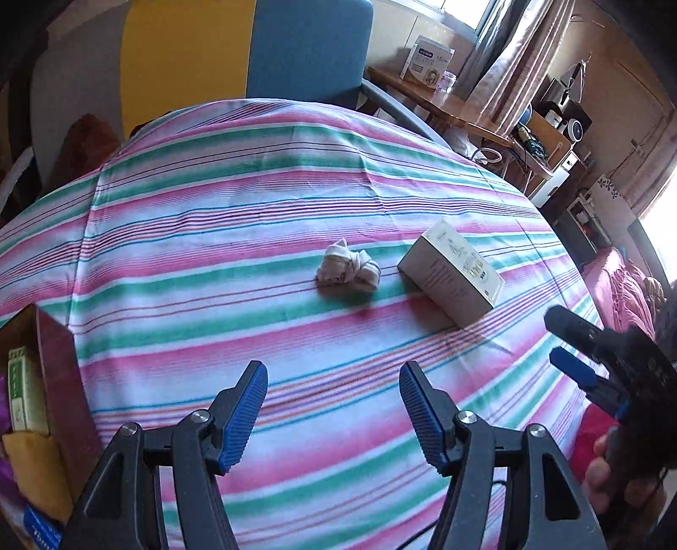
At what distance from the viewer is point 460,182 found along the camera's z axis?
39.9 cm

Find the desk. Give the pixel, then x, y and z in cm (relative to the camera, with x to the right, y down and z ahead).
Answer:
[212,236], at (-11.2, -5.5, 22.0)

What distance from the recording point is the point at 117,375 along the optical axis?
0.449 feet

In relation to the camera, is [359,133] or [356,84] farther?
[356,84]

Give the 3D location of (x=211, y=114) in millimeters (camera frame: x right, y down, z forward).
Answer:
(-164, -245, 261)

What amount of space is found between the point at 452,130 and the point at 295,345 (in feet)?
3.393

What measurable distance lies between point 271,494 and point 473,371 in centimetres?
20.9

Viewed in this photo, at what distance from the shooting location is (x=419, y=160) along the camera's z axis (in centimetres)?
37.6

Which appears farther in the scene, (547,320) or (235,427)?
(547,320)

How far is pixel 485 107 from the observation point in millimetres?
953

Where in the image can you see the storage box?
[55, 381]

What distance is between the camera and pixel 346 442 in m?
0.166

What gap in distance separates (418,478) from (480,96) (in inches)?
64.14

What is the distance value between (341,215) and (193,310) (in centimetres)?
18.0

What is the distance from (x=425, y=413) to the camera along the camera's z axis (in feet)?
0.269

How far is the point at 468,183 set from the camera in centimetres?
41.1

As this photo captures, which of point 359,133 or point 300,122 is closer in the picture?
point 300,122

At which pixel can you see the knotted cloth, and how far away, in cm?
(348,272), 21.9 cm

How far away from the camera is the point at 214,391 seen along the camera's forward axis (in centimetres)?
15.9

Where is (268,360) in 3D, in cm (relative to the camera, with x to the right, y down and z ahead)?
(-4.7, 4.7, 18.2)
